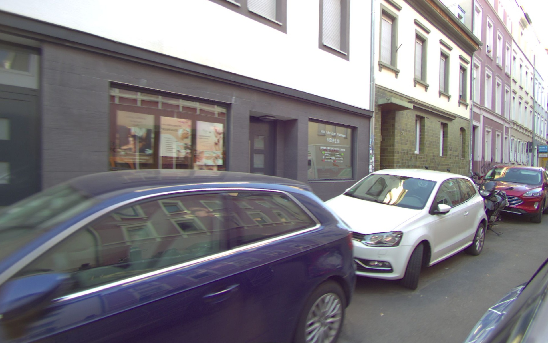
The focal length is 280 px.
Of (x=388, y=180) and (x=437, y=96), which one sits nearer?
(x=388, y=180)

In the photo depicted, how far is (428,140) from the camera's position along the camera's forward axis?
1238cm

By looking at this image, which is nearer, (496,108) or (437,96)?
(437,96)

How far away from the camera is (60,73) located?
13.4 feet

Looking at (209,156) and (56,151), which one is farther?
(209,156)

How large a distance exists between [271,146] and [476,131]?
53.8 ft

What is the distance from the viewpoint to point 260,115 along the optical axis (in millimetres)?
7117

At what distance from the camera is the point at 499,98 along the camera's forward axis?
20.1 meters

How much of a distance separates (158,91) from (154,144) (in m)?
0.92

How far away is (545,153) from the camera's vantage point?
1218 inches

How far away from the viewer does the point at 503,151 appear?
2087cm

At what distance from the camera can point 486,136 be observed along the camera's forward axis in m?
18.0

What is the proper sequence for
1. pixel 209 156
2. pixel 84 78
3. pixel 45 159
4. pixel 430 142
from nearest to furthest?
pixel 45 159
pixel 84 78
pixel 209 156
pixel 430 142

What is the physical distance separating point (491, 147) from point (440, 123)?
9144 millimetres

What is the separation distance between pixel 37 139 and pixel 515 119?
30.3 m

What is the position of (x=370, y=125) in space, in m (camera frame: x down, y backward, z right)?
(-1.36, -9.34, 3.30)

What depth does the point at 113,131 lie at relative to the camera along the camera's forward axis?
479cm

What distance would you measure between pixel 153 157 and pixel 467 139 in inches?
664

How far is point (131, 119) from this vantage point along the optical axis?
4.88 m

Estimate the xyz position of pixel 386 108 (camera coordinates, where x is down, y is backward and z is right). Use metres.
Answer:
(-2.17, -10.71, 4.38)

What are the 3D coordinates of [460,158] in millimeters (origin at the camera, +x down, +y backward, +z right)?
(-500, -15006, 10078)

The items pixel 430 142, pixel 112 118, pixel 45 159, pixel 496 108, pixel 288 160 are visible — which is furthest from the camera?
pixel 496 108

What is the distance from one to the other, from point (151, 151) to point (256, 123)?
9.24ft
